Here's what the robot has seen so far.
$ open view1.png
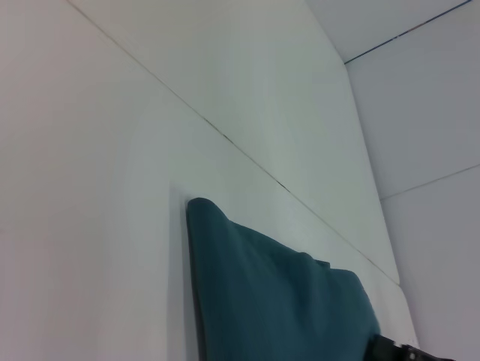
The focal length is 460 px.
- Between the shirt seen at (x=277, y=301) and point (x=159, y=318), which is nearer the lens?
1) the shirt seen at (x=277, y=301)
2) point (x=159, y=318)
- 2)
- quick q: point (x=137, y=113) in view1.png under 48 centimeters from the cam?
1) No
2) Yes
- 2)
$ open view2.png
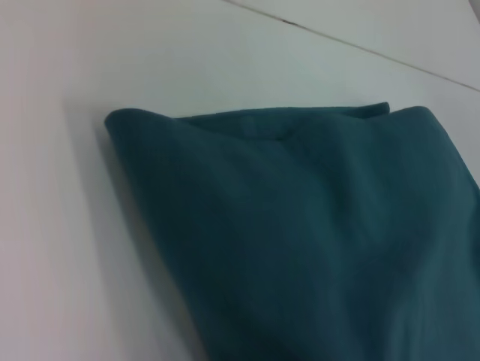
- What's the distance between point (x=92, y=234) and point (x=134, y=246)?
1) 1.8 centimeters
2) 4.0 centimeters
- 1)
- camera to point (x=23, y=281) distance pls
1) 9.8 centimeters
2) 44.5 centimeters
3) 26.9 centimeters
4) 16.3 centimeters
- 4)
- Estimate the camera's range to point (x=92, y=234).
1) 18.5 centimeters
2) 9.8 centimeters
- 1)
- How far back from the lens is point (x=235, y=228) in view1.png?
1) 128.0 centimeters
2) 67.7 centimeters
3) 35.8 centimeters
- 3)
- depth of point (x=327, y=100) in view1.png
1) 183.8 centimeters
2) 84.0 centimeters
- 2)
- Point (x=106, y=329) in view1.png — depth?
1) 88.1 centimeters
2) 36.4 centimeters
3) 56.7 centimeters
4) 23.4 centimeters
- 4)
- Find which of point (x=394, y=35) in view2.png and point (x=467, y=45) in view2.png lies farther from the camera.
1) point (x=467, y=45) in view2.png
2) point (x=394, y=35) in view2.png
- 1)
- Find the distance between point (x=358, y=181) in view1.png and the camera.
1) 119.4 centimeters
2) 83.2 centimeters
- 2)
